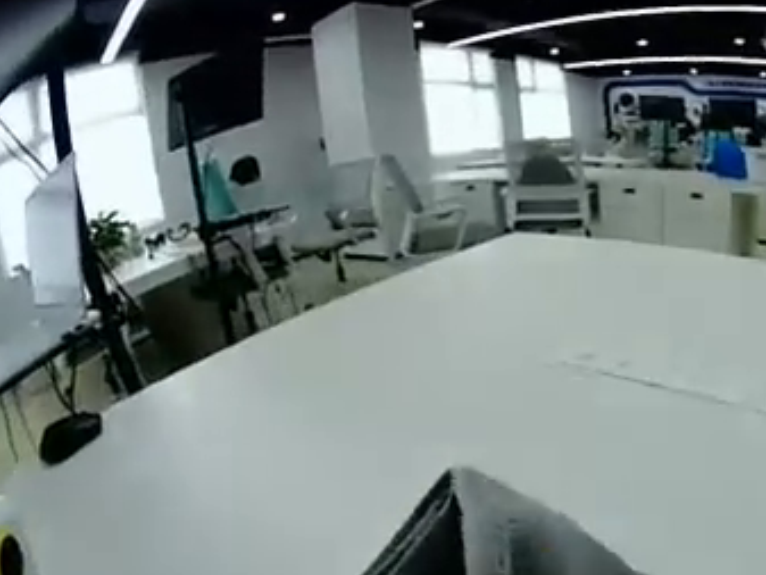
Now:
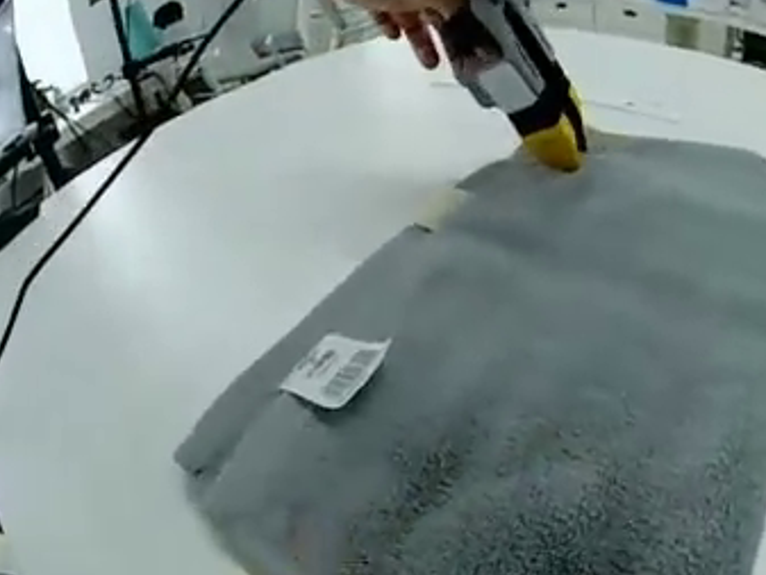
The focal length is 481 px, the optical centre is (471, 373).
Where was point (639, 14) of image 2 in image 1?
[705, 196]
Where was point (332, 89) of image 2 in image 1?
[435, 347]
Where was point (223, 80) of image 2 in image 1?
[297, 250]
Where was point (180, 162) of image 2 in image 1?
[266, 436]
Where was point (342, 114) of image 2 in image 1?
[457, 408]
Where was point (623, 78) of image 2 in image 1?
[747, 343]
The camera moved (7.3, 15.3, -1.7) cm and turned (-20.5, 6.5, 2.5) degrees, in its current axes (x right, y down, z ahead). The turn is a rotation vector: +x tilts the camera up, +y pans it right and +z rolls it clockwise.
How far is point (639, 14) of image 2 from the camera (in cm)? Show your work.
In image 1: (705, 196)
Lens distortion: too large to triangulate
Depth by eye ≈ 188.8 cm
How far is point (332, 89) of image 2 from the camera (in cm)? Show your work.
In image 1: (435, 347)
Lens distortion: too large to triangulate
Depth by eye ≈ 54.8 cm
